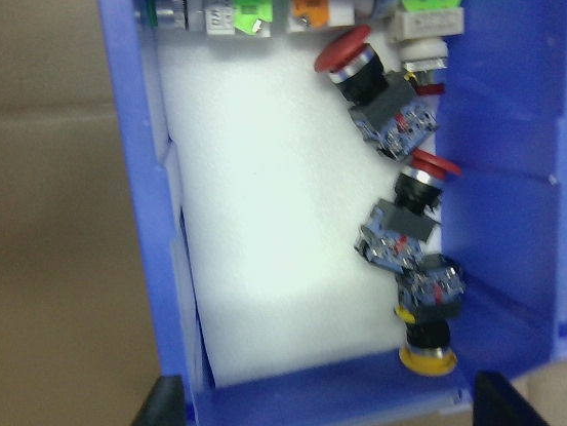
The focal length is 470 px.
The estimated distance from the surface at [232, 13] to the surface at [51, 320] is 23.2 centimetres.
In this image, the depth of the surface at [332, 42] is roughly 29.8 centimetres.
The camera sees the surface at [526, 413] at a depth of 11.8 centimetres.
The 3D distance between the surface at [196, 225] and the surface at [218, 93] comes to 8.5 centimetres.
